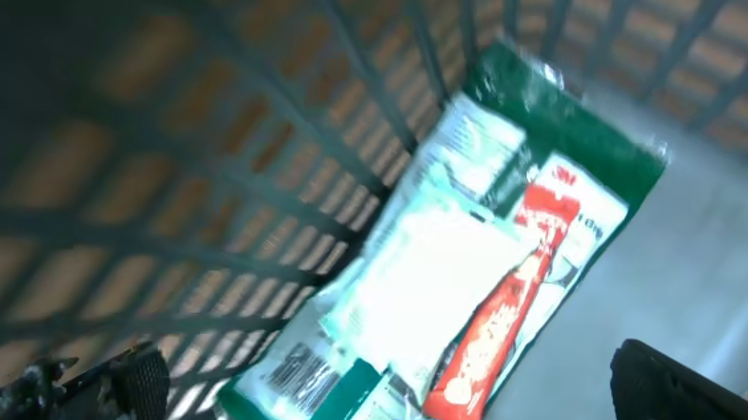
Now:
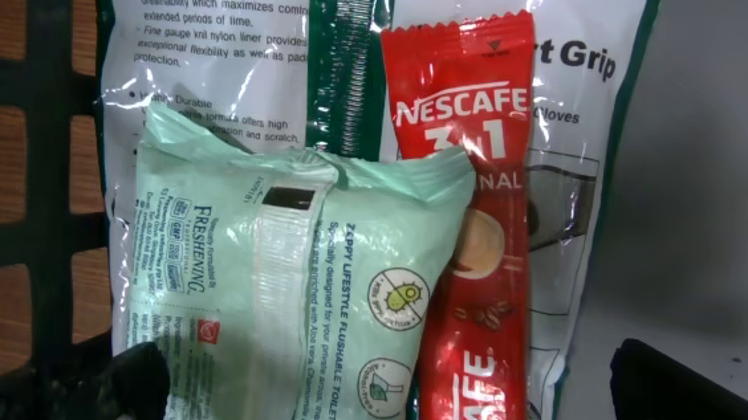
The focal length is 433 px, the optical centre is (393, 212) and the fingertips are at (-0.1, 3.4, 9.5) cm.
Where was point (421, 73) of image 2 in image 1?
[535, 202]
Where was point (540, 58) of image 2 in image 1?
[577, 218]
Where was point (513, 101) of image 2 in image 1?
[562, 226]
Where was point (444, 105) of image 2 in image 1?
[539, 216]
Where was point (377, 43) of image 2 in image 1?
[526, 186]
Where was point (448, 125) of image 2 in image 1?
[537, 223]
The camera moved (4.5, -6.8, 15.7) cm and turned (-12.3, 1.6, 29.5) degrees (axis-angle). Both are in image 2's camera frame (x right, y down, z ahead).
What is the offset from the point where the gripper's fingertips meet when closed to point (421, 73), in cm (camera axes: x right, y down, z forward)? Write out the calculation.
In image 1: (535, 202)
Lens distortion: small
Corrected for the turn = (535, 202) rotated by (12.3, -1.6, -29.5) degrees = (480, 42)
Disparity in x = 480 - 421 = 59 px
Pixels from centre = 480 - 393 = 87 px
Depth = (focal length * move right - pixels from centre * move ahead) / disparity = (433 * 4.5 - 87 * 15.7) / 59 = (1948.5 - 1365.9) / 59 = 582.6 / 59 = 9.9 cm
Right of the camera = (x - centre x) * depth / focal length = (421 - 393) * 9.9 / 433 = 0.6 cm
Down from the camera = (y - centre y) * depth / focal length = (73 - 212) * 9.9 / 433 = -3.2 cm
Offset = (right, down, depth) - fingertips = (0.6, -3.2, 9.9) - (-0.1, 3.4, 9.5) = (0.7, -6.6, 0.4) cm
Between the fingers? no
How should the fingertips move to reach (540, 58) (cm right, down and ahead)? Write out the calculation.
In image 1: (577, 218)
Lens distortion: small, but the parallax is too slight for a reliable depth
Depth ~ 9.4 cm
Right of the camera = (x - centre x) * depth / focal length = (540 - 393) * 9.4 / 433 = 3.2 cm
Down from the camera = (y - centre y) * depth / focal length = (58 - 212) * 9.4 / 433 = -3.3 cm
Offset = (right, down, depth) - fingertips = (3.2, -3.3, 9.4) - (-0.1, 3.4, 9.5) = (3.3, -6.7, -0.1) cm
Between the fingers? no
